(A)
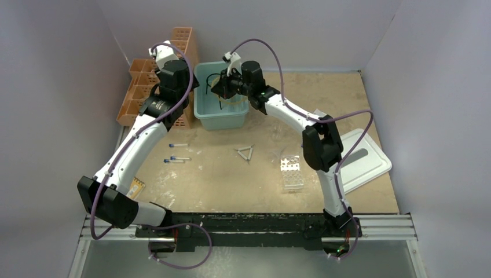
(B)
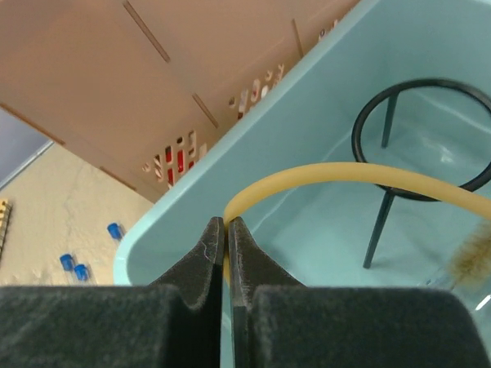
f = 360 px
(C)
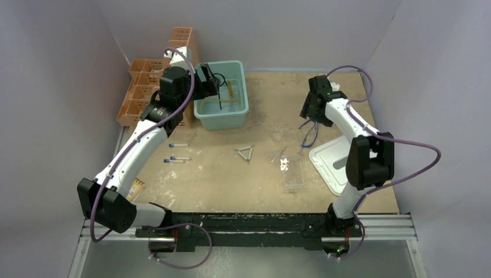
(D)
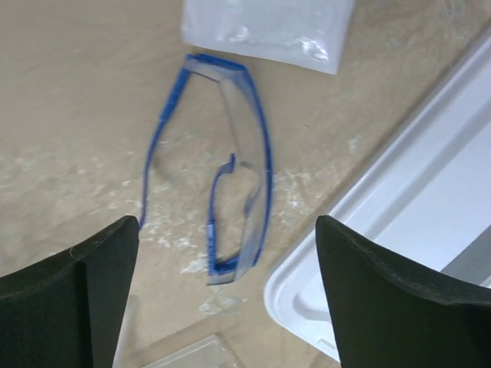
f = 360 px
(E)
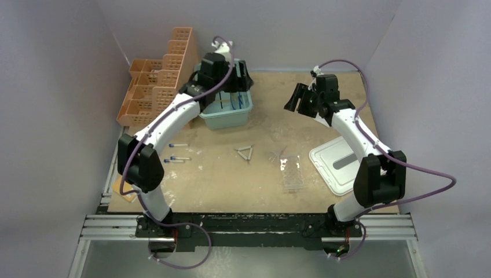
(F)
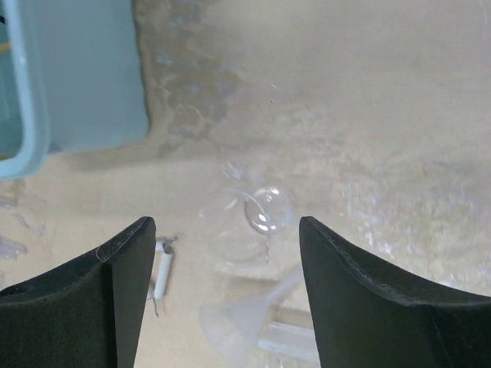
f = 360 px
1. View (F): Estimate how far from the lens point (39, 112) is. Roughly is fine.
That's 0.23 m.
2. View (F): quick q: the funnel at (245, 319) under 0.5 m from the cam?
yes
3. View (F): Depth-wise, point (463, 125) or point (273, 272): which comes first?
Point (463, 125).
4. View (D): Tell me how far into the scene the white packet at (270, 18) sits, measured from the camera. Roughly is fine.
Somewhere near 0.21 m.
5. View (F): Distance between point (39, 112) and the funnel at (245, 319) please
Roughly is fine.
roughly 0.25 m
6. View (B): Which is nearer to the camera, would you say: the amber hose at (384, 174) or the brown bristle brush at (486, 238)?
The amber hose, I think.
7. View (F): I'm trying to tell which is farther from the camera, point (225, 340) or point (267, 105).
Point (225, 340), I'd say.
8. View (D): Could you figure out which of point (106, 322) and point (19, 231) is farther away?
Point (19, 231) lies farther out.
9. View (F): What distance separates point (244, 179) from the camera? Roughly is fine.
Looks like 0.32 m.
